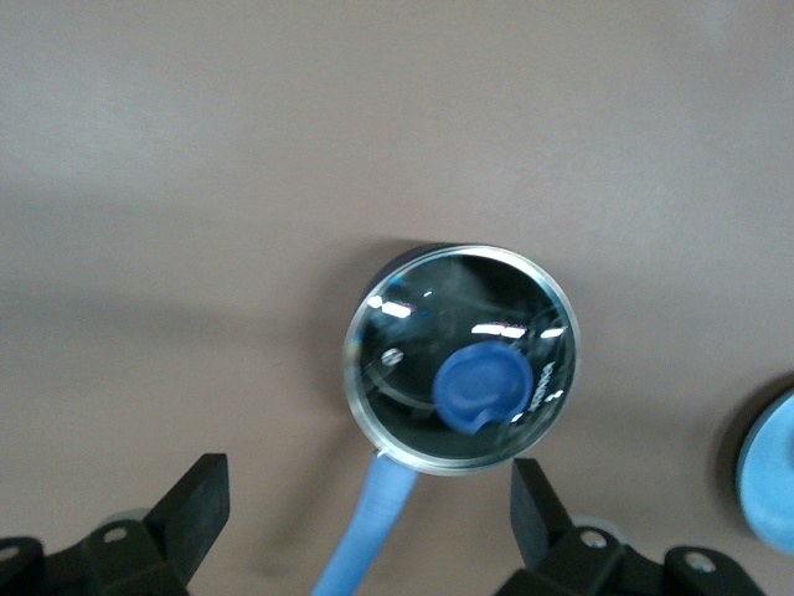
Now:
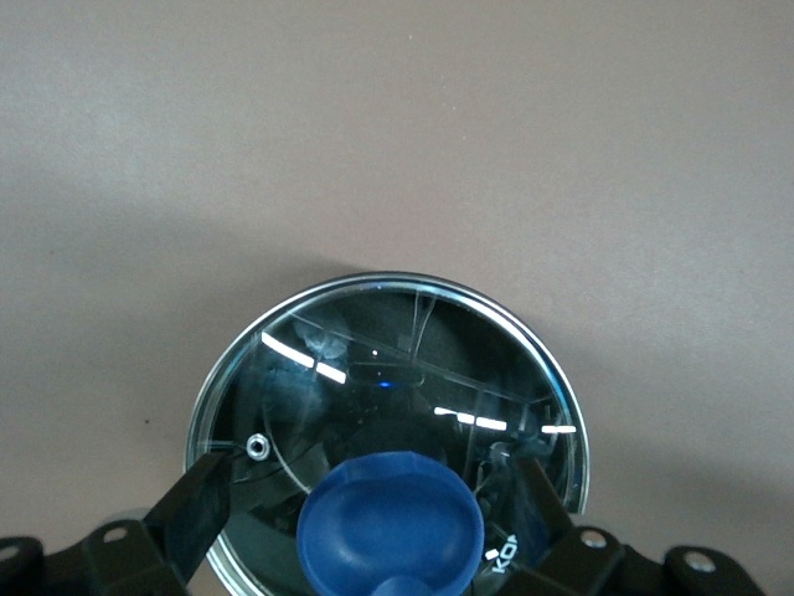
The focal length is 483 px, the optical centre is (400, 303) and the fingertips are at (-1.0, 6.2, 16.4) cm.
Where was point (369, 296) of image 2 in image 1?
[437, 260]
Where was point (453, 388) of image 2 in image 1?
[489, 310]
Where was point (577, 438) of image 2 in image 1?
[569, 335]
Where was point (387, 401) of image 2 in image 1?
[457, 324]
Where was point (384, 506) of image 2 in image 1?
[477, 372]
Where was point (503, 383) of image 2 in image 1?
[518, 305]
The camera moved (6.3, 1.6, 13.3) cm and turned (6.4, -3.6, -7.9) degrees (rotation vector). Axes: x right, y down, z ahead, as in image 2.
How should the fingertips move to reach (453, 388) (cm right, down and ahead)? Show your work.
Same point in image 1: (489, 310)
Lens distortion: small
Without the rotation = (489, 310) rotated by (-6.4, 3.6, 7.9) degrees = (516, 379)
Parallax in x = 516 - 453 = 63 px
Pixels from centre = 516 - 400 = 116 px
Depth = (focal length * move right - pixels from centre * move ahead) / parallax = (483 * 6.3 - 116 * 13.3) / 63 = (3042.9 - 1542.8) / 63 = 1500.1 / 63 = 23.8 cm
Right of the camera = (x - centre x) * depth / focal length = (453 - 400) * 23.8 / 483 = 2.6 cm
Down from the camera = (y - centre y) * depth / focal length = (388 - 303) * 23.8 / 483 = 4.2 cm
From the fingertips = (right, down, depth) - fingertips = (2.6, 4.2, 23.8) - (-1.0, 6.2, 16.4) = (3.6, -2.0, 7.4) cm
Is that point where the fingertips would close? no
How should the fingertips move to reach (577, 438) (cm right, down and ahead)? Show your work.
Same point in image 1: (569, 335)
Lens distortion: small, but there's too little parallax to triangulate reliably
Depth ≈ 21.2 cm
Right of the camera = (x - centre x) * depth / focal length = (577 - 400) * 21.2 / 483 = 7.8 cm
Down from the camera = (y - centre y) * depth / focal length = (438 - 303) * 21.2 / 483 = 5.9 cm
From the fingertips = (right, down, depth) - fingertips = (7.8, 5.9, 21.2) - (-1.0, 6.2, 16.4) = (8.8, -0.3, 4.8) cm
Is that point where the fingertips would close? no
